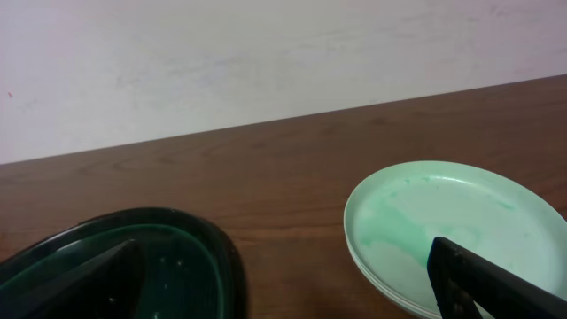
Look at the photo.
- Distance of the surface at <142, 81> from the lens?
- about 59.8 cm
- Need depth of the surface at <312, 145> from the camera.
- about 49.9 cm
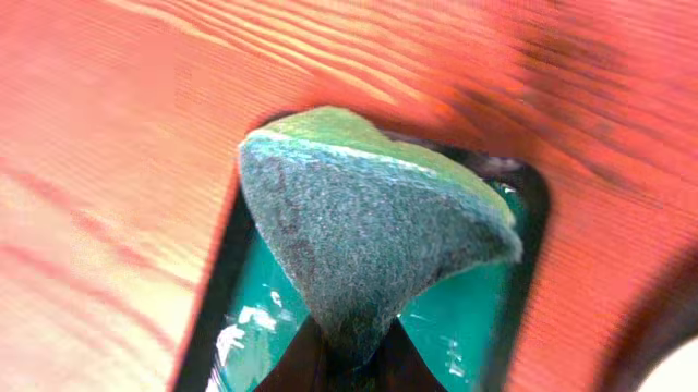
- Distance of the surface at <97, 89> from the lens?
- about 31.7 cm
- Need depth of the surface at <399, 195> from the camera.
- about 7.2 cm
